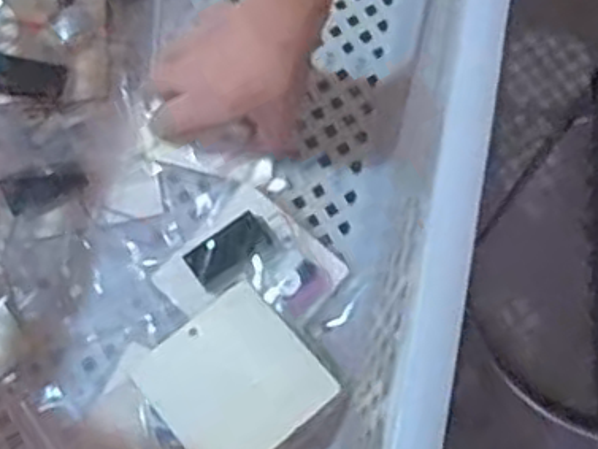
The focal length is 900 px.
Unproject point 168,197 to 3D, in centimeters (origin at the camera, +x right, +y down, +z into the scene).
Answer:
(-9.5, -2.0, 65.4)

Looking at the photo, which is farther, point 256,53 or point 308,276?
point 308,276

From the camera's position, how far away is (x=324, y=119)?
0.67m

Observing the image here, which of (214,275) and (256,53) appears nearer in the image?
(256,53)

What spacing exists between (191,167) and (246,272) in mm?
95

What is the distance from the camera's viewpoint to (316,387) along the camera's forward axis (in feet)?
1.93

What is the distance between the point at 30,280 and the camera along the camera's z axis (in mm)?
635

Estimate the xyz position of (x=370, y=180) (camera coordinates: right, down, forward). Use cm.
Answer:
(5.2, -3.2, 65.9)

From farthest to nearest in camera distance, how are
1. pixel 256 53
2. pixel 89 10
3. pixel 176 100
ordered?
1. pixel 89 10
2. pixel 176 100
3. pixel 256 53

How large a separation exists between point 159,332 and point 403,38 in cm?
28.9

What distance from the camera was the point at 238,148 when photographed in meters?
0.66

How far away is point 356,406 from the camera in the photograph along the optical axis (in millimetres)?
590

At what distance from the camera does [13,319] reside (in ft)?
2.03

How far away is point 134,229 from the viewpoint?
647mm

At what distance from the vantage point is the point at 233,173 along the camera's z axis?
2.145ft

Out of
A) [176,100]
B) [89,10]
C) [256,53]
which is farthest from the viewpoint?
[89,10]

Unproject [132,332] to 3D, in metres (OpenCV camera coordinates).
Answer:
(-0.114, 0.074, 0.620)

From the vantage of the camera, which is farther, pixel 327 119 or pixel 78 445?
pixel 327 119

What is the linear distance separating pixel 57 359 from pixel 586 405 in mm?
565

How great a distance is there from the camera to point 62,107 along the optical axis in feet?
2.17

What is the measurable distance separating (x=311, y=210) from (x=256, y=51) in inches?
6.15

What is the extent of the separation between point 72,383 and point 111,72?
0.23 m

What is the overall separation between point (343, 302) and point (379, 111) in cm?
15.1
